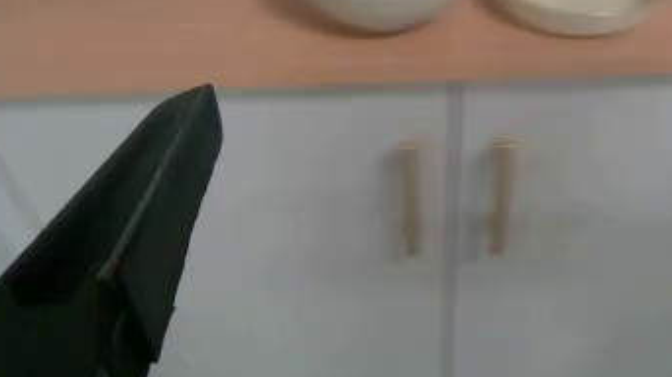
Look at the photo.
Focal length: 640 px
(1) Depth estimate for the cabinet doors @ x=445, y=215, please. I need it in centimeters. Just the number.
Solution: 59.4
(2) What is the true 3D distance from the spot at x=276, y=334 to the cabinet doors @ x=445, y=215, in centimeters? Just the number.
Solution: 28.8
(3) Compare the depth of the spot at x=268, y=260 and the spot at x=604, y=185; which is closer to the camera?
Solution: spot at x=604, y=185
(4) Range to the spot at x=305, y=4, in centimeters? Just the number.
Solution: 51.6
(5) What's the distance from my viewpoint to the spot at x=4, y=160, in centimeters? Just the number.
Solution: 56.0
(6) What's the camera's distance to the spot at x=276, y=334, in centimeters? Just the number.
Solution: 77.6
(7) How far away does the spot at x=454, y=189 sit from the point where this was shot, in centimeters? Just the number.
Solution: 56.6
